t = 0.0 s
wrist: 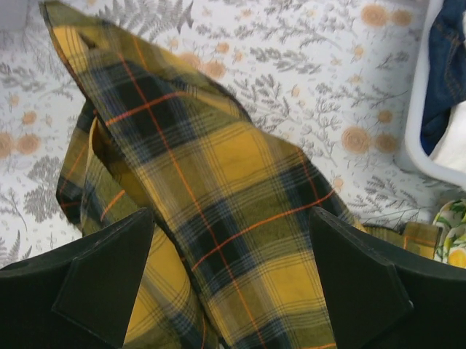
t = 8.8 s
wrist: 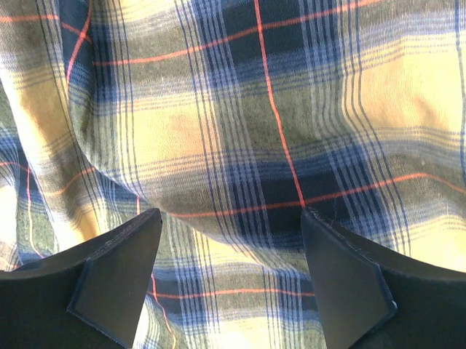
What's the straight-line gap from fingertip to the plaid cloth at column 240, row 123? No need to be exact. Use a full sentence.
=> The gap from the gripper tips to the plaid cloth at column 240, row 123 is around 2 in.
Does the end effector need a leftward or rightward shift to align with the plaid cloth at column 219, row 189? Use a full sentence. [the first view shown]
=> Relative to the end effector, the plaid cloth at column 219, row 189 falls on the left.
